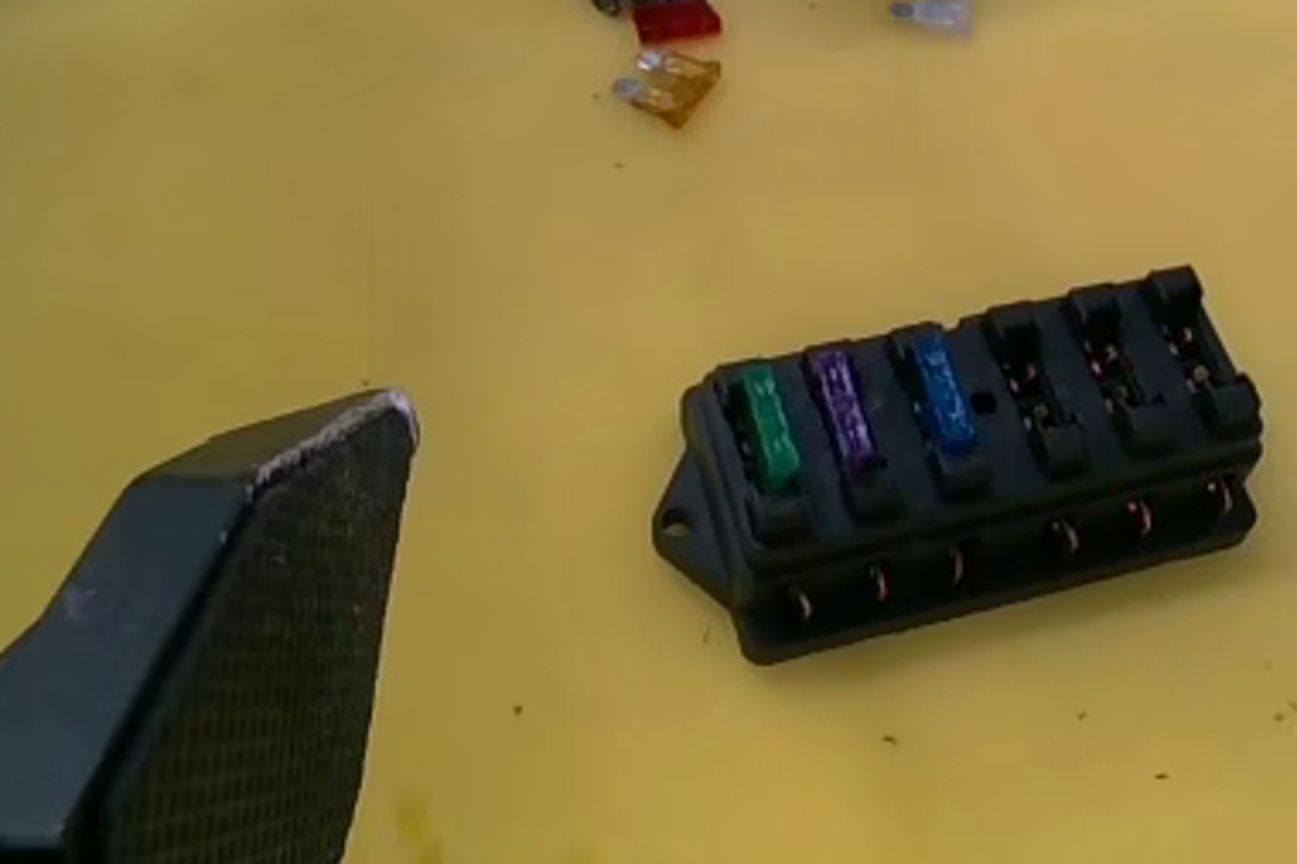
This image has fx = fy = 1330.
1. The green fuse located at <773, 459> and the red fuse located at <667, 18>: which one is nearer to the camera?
The green fuse.
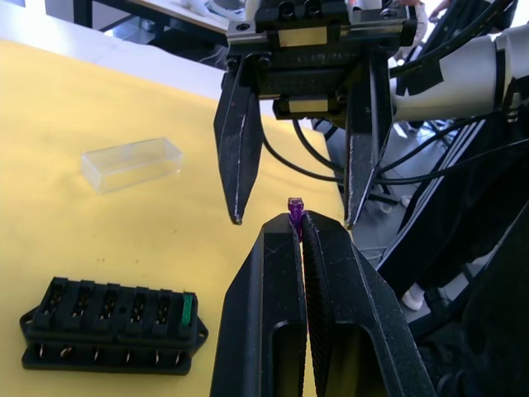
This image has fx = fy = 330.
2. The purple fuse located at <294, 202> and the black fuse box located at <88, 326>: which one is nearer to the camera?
The purple fuse.
